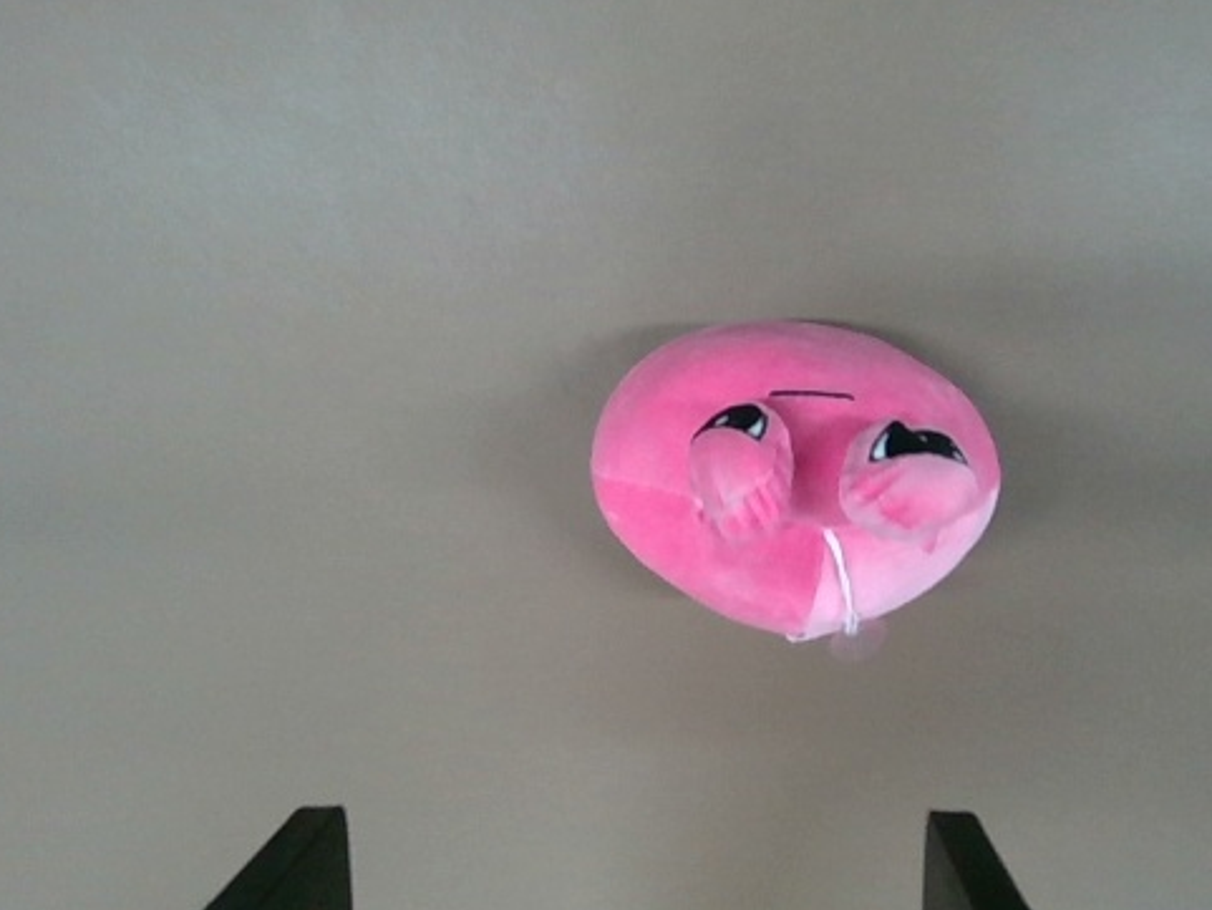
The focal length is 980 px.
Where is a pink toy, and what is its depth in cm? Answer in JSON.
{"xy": [787, 470], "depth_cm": 37.0}
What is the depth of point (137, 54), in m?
0.488
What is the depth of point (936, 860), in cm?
14.8
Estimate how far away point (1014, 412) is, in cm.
53.8
